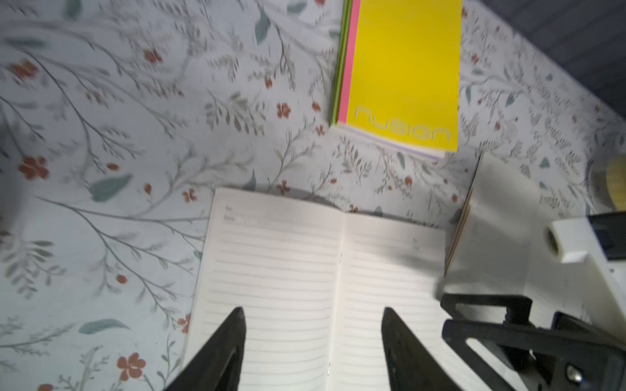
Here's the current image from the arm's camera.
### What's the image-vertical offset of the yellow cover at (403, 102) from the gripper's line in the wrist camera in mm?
Up 63 millimetres

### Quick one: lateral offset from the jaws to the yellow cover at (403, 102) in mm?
Right 107 millimetres

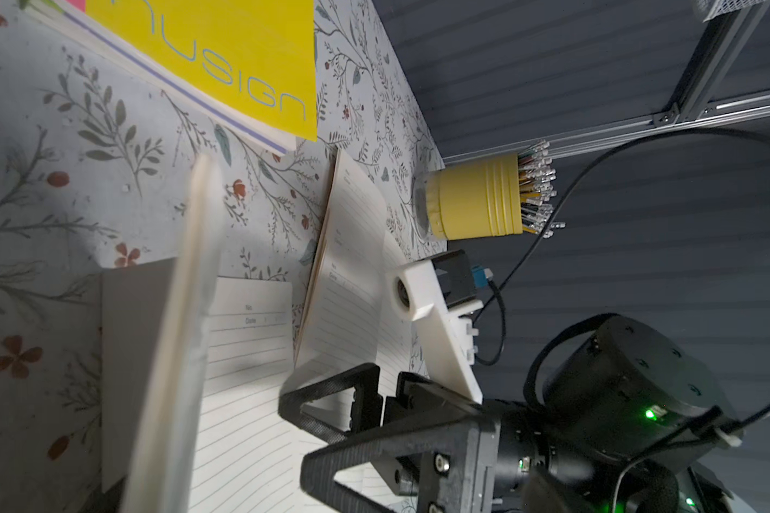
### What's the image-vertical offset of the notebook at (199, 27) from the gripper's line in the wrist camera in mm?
Up 111 millimetres

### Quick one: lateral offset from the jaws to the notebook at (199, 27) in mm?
Left 69 millimetres

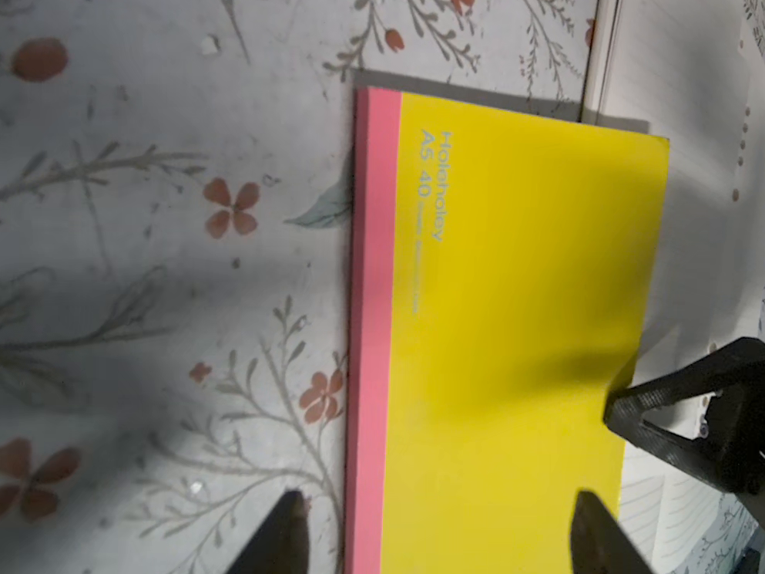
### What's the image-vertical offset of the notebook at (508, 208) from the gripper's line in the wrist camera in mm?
Up 20 millimetres

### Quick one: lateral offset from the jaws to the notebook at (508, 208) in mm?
Right 21 millimetres

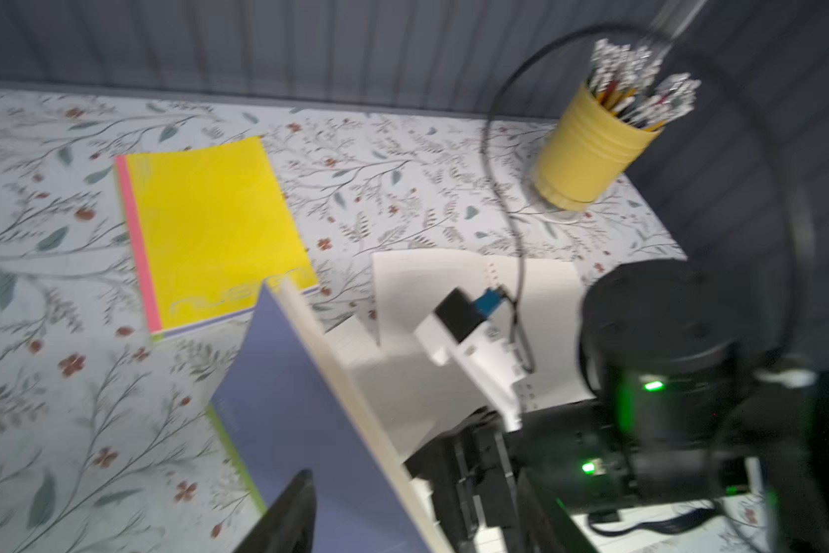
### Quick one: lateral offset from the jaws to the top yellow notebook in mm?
Left 208 millimetres

